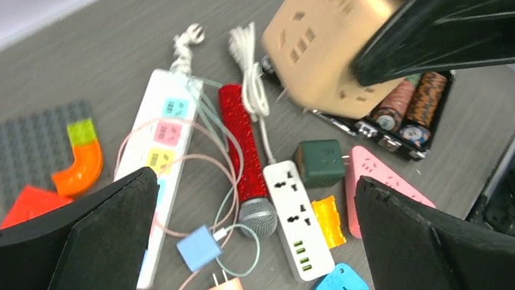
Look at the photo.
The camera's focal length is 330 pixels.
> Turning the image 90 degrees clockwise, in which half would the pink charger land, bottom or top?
bottom
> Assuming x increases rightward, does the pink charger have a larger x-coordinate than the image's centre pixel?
yes
